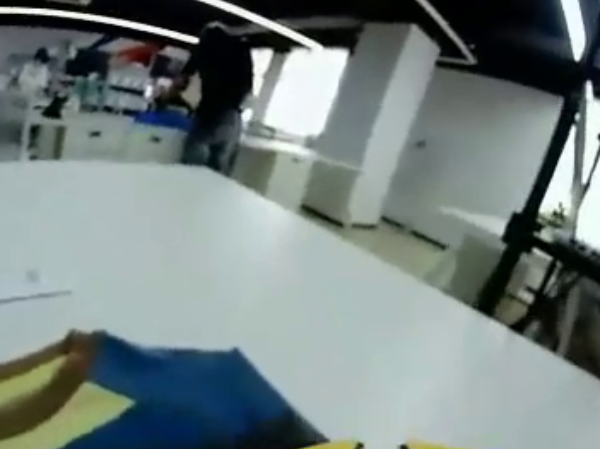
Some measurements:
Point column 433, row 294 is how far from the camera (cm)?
47.7 cm

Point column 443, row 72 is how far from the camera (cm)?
482.9 cm

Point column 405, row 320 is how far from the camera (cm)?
37.3 cm

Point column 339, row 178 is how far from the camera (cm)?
416.2 cm

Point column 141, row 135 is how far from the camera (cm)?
206.1 cm

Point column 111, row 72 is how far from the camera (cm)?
480.0 cm

